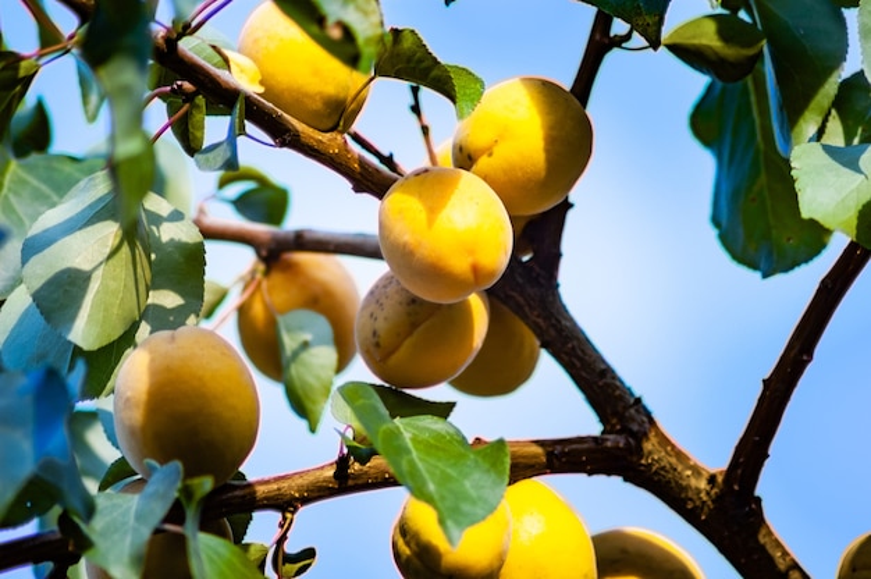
pixel (739, 64) z-depth - 55.1cm
depth to the yellow apricot @ (187, 404) - 48.4cm
the green leaf @ (752, 180) depth value - 62.4cm
pixel (793, 96) distance from lens - 54.8cm
the thick brown branch @ (287, 238) camera range - 68.8cm
